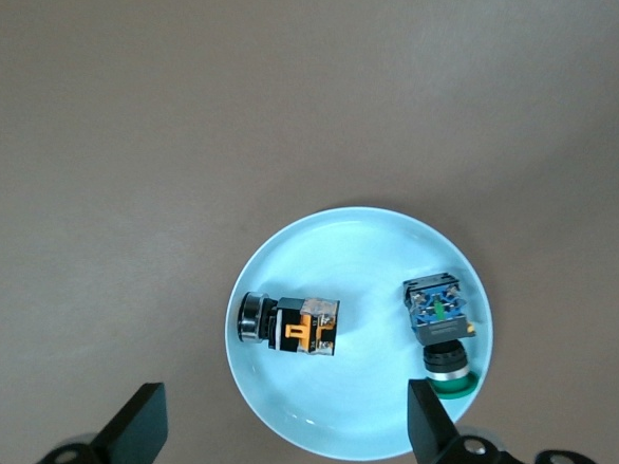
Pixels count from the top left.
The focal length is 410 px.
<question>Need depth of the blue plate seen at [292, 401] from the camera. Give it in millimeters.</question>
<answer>310 mm</answer>
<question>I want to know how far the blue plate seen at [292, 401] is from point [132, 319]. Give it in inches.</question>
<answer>5.4 in</answer>
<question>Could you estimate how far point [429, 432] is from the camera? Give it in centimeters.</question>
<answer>11.8 cm</answer>
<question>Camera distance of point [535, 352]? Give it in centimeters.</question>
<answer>29.2 cm</answer>
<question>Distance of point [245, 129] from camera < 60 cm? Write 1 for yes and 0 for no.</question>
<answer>1</answer>
